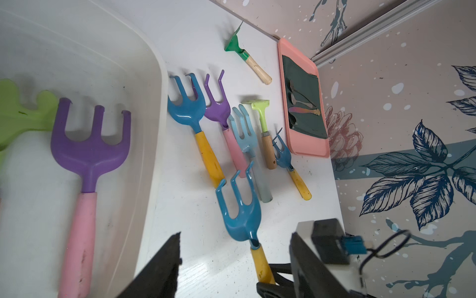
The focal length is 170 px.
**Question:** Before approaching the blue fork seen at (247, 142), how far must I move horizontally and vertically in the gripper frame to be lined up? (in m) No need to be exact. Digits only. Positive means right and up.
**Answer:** 0.03, -0.08

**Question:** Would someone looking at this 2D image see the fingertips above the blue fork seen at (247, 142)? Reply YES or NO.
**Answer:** NO

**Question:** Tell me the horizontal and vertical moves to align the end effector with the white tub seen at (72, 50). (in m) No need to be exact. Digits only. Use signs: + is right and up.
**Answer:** -0.21, 0.09

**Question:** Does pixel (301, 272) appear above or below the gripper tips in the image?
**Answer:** below

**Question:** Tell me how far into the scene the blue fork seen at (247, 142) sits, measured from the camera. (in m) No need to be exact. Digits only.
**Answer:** 0.38

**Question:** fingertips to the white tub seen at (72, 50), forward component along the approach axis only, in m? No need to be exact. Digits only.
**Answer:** 0.18

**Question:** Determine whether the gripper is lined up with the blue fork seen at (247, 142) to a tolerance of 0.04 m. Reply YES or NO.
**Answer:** NO

